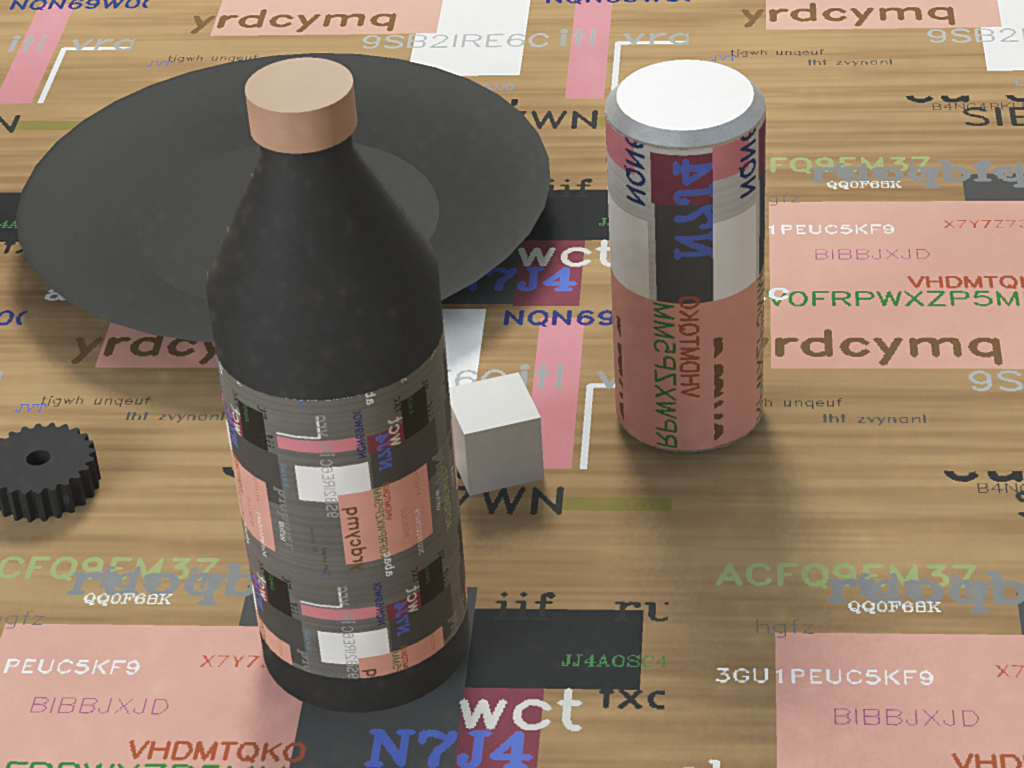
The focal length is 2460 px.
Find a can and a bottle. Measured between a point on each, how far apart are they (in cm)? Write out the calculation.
Can: at (687, 253), depth ≈ 81.8 cm
Bottle: at (338, 409), depth ≈ 70.7 cm
Offset in the image plane ≈ 11.9 cm
Depth offset = 81.8 - 70.7 = 11.1 cm
Total distance = √(offset in the image plane² + depth offset²) = √(11.9² + 11.1²) = 16.3 cm
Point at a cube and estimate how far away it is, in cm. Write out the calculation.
Position in the image: (496, 434)
Edge pixels: (485, 380), (508, 486)
Size in the image = √((508 - 485)² + (486 - 380)²) = 108 px
True size ≈ 3.8 cm
Depth = focal length × true size / size in the image = 2460 × 3.8 / 108 = 86.6 cm
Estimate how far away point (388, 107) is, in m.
1.055
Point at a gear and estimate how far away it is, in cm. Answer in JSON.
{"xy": [46, 472], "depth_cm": 86.5}
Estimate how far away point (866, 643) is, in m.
0.793
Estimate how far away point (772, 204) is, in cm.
100.0
